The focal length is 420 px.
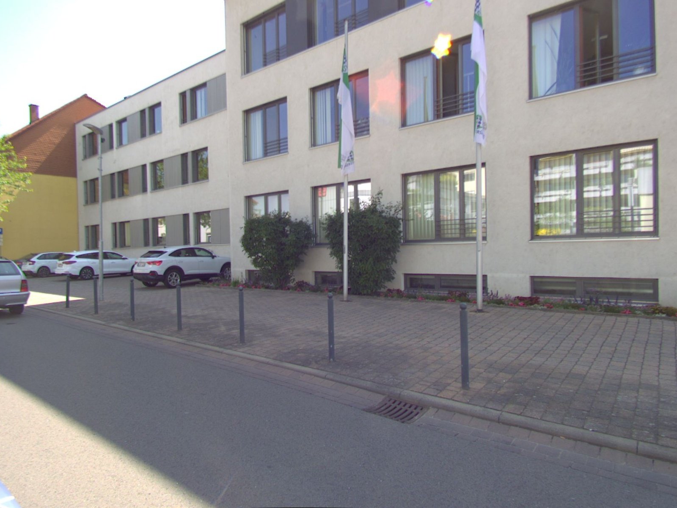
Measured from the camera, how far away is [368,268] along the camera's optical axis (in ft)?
37.1

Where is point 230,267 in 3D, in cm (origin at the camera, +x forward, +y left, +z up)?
(1786, 464, -56)

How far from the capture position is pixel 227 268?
17.7 meters

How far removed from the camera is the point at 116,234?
27434 millimetres

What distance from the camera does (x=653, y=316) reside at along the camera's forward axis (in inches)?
309

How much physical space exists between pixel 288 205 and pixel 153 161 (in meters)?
13.3

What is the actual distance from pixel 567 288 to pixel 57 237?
32.4 meters

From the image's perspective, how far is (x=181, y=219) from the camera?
2306 centimetres

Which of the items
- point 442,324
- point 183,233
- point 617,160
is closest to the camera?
point 442,324

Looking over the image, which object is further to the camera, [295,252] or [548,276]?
[295,252]

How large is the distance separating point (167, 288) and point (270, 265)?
195 inches

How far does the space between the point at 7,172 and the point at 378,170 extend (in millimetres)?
22494

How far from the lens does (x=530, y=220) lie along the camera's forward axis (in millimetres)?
10382

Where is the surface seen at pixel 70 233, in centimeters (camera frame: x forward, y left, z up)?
(3031, 2023, 152)

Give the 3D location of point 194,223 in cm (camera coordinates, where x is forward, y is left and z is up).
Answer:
(2242, 786, 160)

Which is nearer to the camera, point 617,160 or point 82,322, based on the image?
point 82,322

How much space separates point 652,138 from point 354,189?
23.7ft

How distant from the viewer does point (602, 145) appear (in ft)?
31.8

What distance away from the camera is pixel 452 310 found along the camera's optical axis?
904 centimetres

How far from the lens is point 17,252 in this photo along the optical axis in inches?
1085

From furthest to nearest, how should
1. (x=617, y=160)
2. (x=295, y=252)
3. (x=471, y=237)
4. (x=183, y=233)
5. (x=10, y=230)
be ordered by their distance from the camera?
(x=10, y=230), (x=183, y=233), (x=295, y=252), (x=471, y=237), (x=617, y=160)

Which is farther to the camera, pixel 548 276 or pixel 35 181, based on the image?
pixel 35 181

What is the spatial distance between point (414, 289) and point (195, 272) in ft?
28.9
